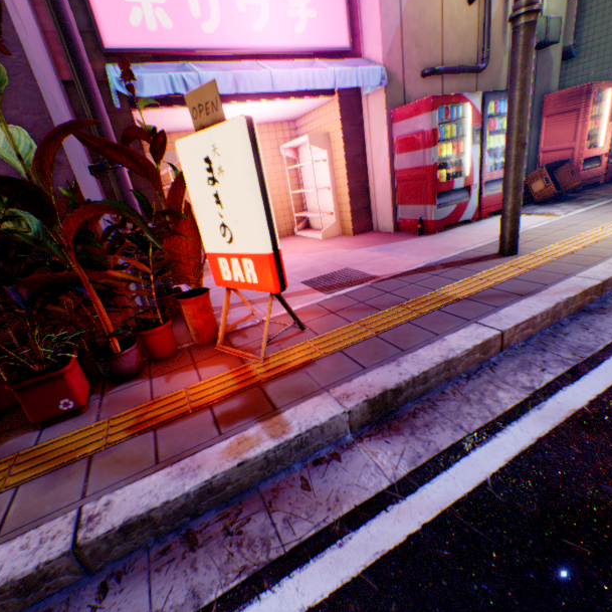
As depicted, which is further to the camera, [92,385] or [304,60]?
[304,60]

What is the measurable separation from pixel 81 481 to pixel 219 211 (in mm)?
1892

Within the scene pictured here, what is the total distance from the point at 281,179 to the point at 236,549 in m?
7.39

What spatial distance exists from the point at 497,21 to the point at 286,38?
433 cm

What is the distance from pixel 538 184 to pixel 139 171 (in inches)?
292

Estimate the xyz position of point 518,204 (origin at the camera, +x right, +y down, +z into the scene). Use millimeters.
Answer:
(2438, -1166, 3669)

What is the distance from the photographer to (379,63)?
212 inches

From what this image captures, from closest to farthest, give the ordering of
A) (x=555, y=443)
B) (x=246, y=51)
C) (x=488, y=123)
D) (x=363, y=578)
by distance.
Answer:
(x=363, y=578) → (x=555, y=443) → (x=246, y=51) → (x=488, y=123)

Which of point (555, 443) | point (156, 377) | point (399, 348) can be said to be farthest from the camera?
point (156, 377)

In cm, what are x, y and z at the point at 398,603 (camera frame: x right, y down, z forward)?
(34, 109, 117)

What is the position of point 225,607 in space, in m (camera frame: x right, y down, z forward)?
(-0.31, 1.18, 1.25)

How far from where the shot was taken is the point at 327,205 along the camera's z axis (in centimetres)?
707

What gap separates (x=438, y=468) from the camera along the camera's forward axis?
1.64 m

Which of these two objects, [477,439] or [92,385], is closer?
[477,439]

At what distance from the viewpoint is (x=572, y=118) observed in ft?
22.3

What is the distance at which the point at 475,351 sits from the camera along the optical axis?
89.6 inches

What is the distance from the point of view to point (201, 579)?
1346 mm

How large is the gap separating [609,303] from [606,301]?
4cm

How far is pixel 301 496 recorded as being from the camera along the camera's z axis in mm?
1614

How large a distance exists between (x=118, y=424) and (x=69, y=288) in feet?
3.02

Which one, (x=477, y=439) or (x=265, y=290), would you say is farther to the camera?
(x=265, y=290)

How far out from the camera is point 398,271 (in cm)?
404

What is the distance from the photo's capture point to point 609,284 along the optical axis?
2943 millimetres
